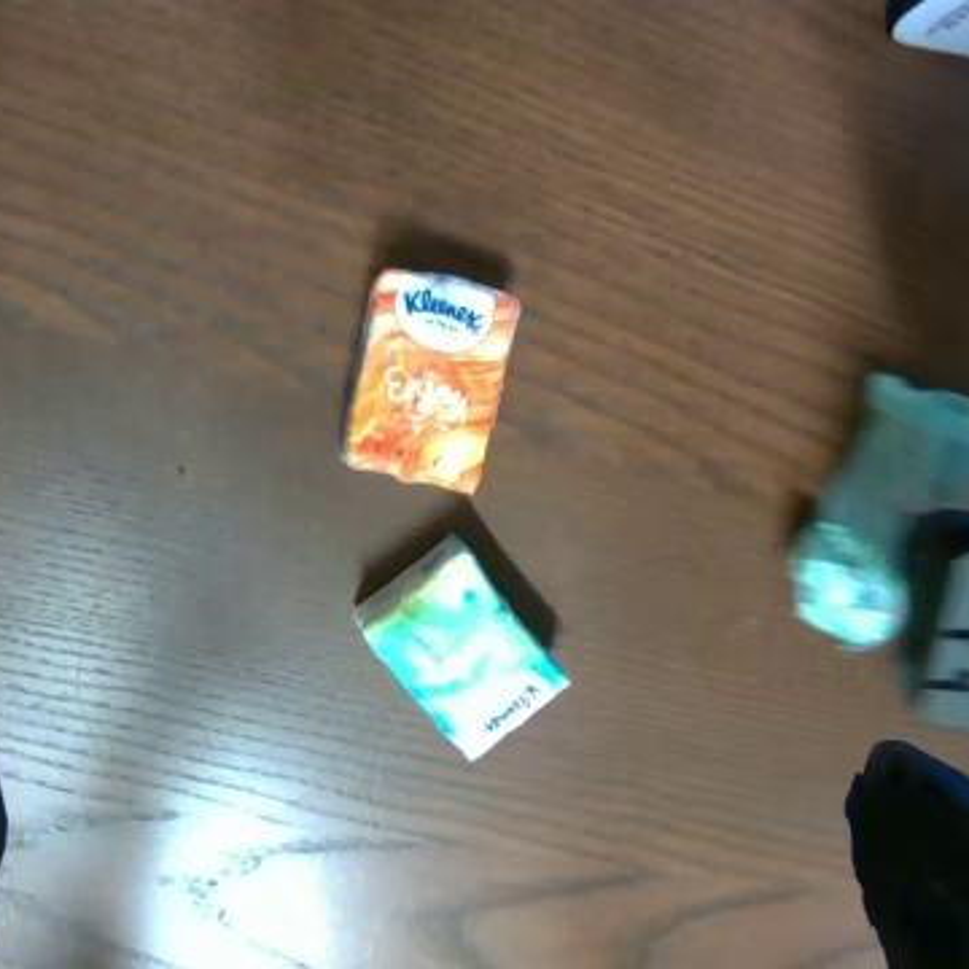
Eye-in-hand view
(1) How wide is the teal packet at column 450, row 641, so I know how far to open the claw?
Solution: Around 2.0 in.
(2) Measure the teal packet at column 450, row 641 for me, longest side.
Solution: Around 3.0 in.
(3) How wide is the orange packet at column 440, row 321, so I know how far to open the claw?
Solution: Around 2.0 in.
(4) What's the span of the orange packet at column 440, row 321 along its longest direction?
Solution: Around 2.9 in.
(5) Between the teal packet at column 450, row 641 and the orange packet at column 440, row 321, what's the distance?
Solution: Around 4.7 in.
